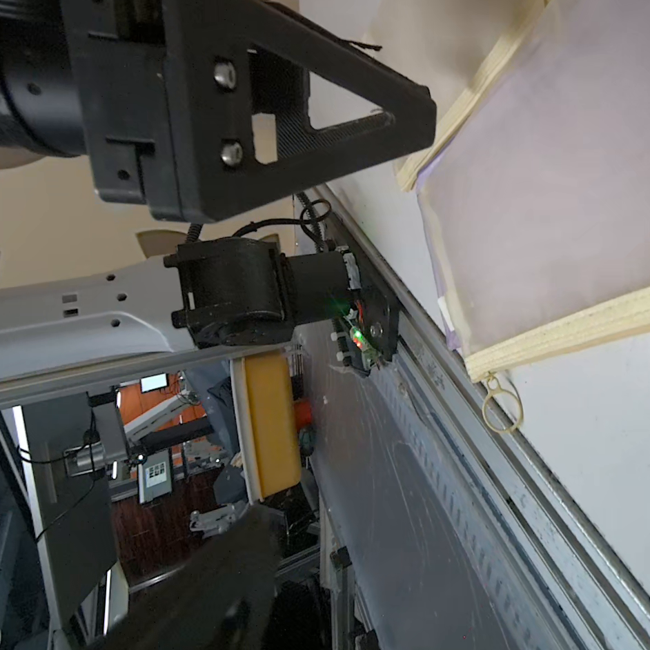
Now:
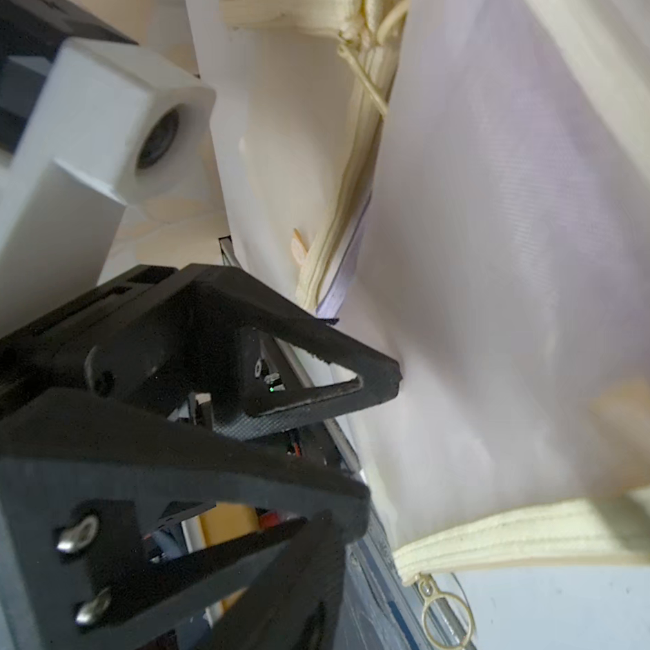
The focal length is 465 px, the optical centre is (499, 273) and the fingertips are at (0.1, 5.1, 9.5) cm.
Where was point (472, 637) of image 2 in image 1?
[518, 425]
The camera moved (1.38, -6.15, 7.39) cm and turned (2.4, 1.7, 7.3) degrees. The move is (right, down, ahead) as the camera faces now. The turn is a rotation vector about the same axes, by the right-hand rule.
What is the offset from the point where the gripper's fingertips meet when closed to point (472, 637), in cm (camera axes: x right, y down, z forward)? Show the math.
In image 1: (518, 425)
Lens distortion: small
Without the rotation = (518, 425) rotated by (-2.4, -1.7, -7.3) degrees = (525, 444)
Shift in y = 444 - 637 = -193 px
Pixels from centre = 444 - 273 = 171 px
Depth = (focal length * move down - pixels from centre * move ahead) / shift = (465 * (-6.15) - 171 * 7.39) / (-193) = (-2859.75 - 1263.69) / (-193) = -4123.44 / (-193) = 21.4 cm
Right of the camera: about -1.3 cm
Down from the camera: about 15.7 cm
From the fingertips = (right, down, depth) - fingertips = (-1.3, 15.7, 21.4) - (0.1, 5.1, 9.5) = (-1.4, 10.6, 11.9) cm
If I closed now, would that point be between the fingertips? no
